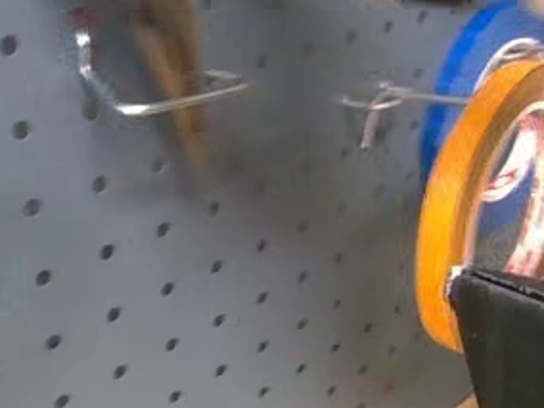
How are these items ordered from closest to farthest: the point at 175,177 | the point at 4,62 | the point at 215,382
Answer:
1. the point at 4,62
2. the point at 175,177
3. the point at 215,382

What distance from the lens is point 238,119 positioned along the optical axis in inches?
10.96

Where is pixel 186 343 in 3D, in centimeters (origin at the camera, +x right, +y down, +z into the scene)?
(-3.3, 5.4, 29.1)

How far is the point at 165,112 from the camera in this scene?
0.825ft

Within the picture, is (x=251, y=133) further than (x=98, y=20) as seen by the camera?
Yes

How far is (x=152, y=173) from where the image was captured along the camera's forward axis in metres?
0.255

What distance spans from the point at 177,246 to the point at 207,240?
0.050ft

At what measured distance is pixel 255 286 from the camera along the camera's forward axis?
31.1cm

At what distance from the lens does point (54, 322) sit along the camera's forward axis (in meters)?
0.242

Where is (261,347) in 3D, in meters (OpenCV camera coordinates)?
(-0.005, 0.062, 0.325)

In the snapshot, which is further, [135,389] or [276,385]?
[276,385]

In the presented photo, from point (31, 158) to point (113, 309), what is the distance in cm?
6.7

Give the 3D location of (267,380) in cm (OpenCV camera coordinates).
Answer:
(-0.3, 7.8, 33.4)

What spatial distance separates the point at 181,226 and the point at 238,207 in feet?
0.093

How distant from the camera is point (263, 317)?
320mm

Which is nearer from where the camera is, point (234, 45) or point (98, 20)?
point (98, 20)

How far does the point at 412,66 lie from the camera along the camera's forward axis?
34.5cm

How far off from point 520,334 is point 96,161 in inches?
6.56

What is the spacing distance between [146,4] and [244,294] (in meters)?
0.128

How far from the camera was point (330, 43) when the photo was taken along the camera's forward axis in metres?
0.303

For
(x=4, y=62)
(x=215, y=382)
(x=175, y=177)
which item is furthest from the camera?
(x=215, y=382)

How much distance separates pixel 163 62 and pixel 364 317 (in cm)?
18.7

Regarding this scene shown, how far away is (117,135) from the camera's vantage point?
0.786ft
